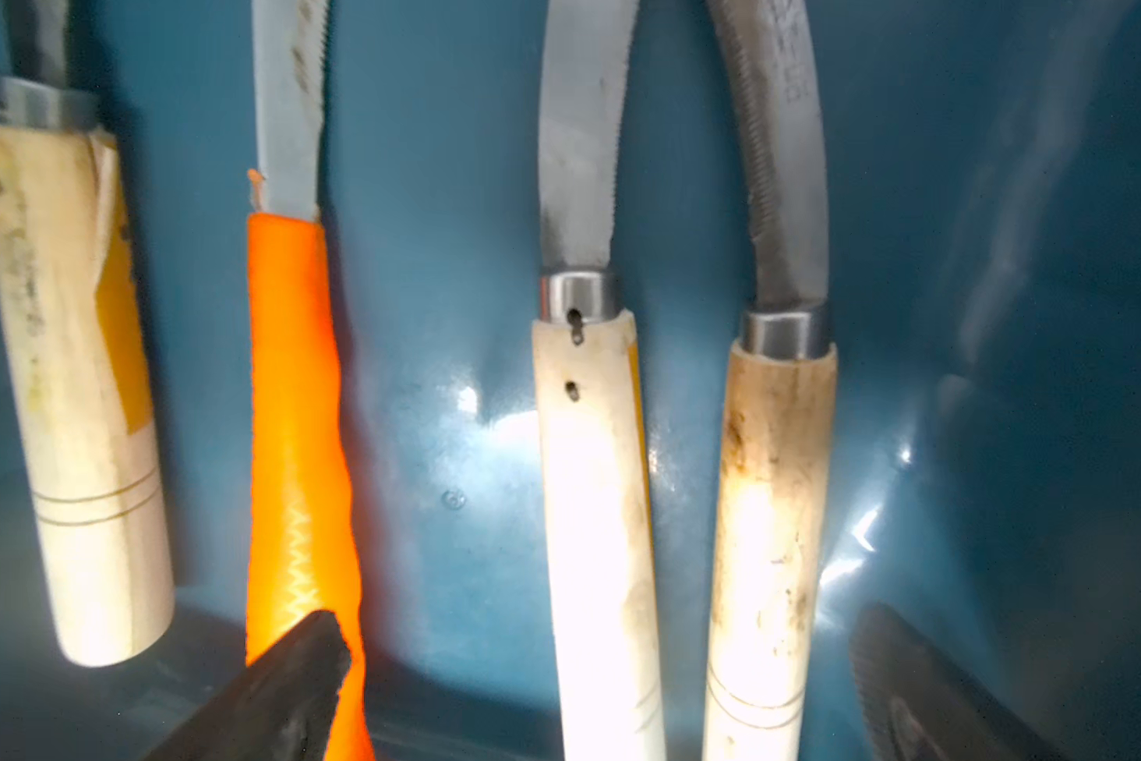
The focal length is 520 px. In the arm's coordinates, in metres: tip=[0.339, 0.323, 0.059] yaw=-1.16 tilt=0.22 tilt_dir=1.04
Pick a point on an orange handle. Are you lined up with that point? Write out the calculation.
Orange handle: pixel (306, 566)
Where the gripper would land: (592, 600)
Gap right in the picture ~ -0.067 m
Gap up in the picture ~ -0.004 m
Picture right, in the arm's axes = (cos(yaw), sin(yaw)) = (cos(-1.16), sin(-1.16)) = (0.399, -0.917)
Picture up, in the arm's axes = (-sin(yaw), cos(yaw)) = (0.917, 0.399)
Move = gap right * picture right + gap up * picture up = -0.067 * (0.399, -0.917) + (-0.004) * (0.917, 0.399) = (-0.030, 0.060) m
New position = tip + move = (0.339, 0.323) + (-0.030, 0.060) = (0.309, 0.383) m
Length of the move = sqrt((-0.030)**2 + 0.060**2) = 0.067 m
Lined up (within 0.02 m)? 0.067 >= 0.02, so no
